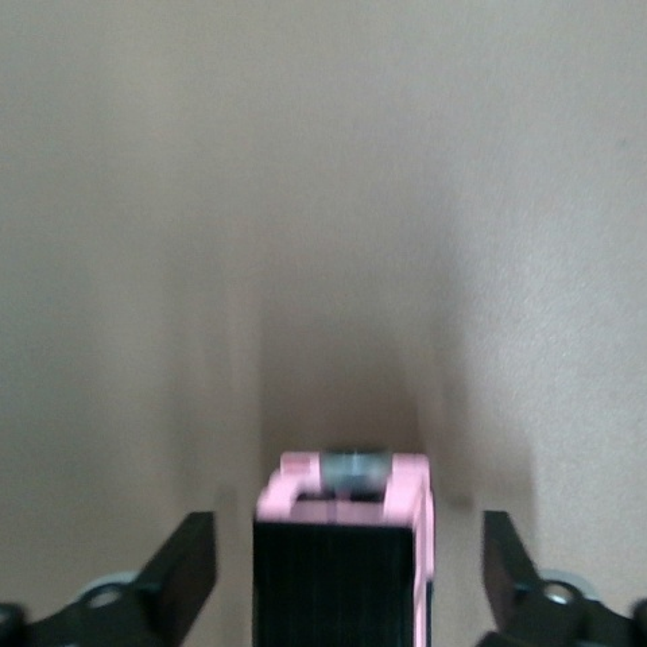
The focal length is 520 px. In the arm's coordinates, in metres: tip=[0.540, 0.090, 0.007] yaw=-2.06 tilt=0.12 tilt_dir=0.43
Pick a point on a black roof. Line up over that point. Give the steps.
Black roof: pixel (337, 582)
Where the gripper would land: (348, 526)
Error right in the picture ≈ 0.004 m
Error up in the picture ≈ 0.002 m
Picture right, in the arm's axes = (cos(yaw), sin(yaw)) = (cos(-2.06), sin(-2.06)) = (-0.470, -0.883)
Picture up, in the arm's axes = (-sin(yaw), cos(yaw)) = (0.883, -0.470)
Move = error right × picture right + error up × picture up = 0.004 × (-0.470, -0.883) + 0.002 × (0.883, -0.470) = (0.000, -0.004) m
Target = tip + move = (0.540, 0.090) + (0.000, -0.004) = (0.540, 0.086) m
Length of the move = √(0.000² + (-0.004)²) = 0.004 m
Lined up already (within 0.02 m)? 0.004 < 0.02, so yes
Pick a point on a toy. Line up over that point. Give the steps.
Toy: pixel (345, 545)
Where the gripper would land: (348, 526)
Error right in the picture ≈ 0.006 m
Error up in the picture ≈ 0.011 m (measured parallel to the ground, though from here the point appears below the landing spot)
Picture right, in the arm's axes = (cos(yaw), sin(yaw)) = (cos(-2.06), sin(-2.06)) = (-0.470, -0.883)
Picture up, in the arm's axes = (-sin(yaw), cos(yaw)) = (0.883, -0.470)
Move = error right × picture right + error up × picture up = 0.006 × (-0.470, -0.883) + 0.011 × (0.883, -0.470) = (0.007, -0.010) m
Target = tip + move = (0.540, 0.090) + (0.007, -0.010) = (0.547, 0.080) m
Length of the move = √(0.007² + (-0.010)²) = 0.012 m
Lined up already (within 0.02 m)? 0.012 < 0.02, so yes
